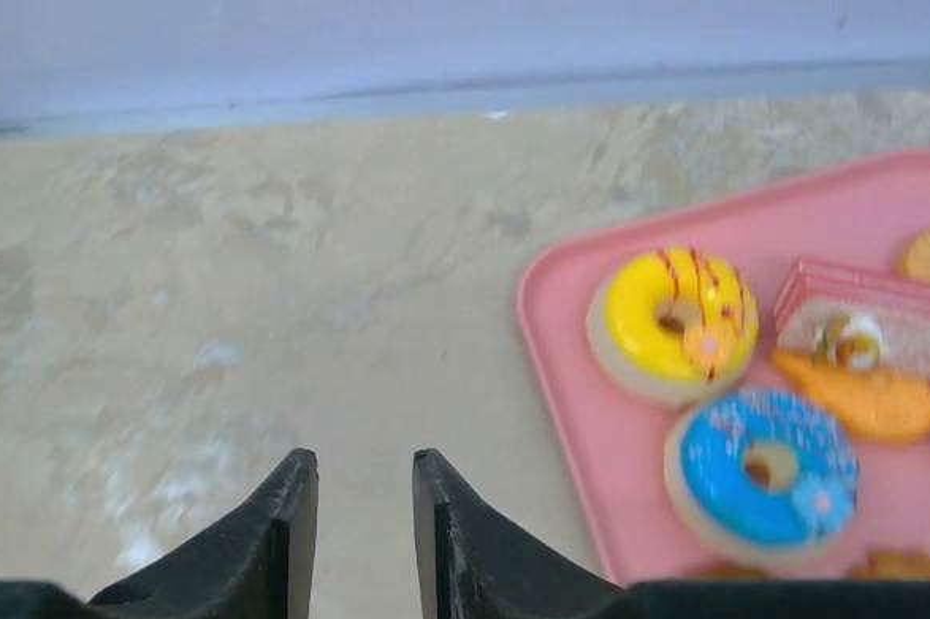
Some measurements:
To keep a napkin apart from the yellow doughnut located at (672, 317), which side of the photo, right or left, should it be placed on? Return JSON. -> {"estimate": "left"}
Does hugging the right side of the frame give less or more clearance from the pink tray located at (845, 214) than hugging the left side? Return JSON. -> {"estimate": "less"}
